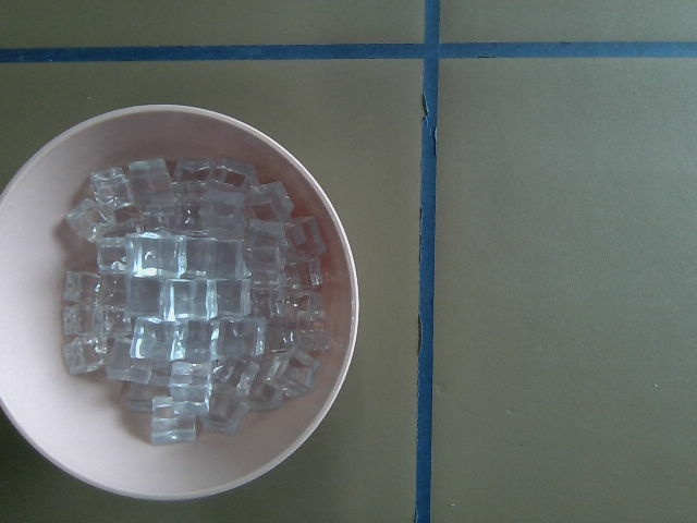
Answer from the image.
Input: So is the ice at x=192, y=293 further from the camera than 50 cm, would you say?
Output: no
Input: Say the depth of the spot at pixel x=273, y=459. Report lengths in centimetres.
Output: ~26 cm
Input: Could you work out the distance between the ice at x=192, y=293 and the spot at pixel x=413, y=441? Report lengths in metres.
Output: ~0.18 m
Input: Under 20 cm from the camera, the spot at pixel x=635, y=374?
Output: no
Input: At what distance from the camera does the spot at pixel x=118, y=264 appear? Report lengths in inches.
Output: ~12 in
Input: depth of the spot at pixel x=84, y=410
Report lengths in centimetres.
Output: ~30 cm
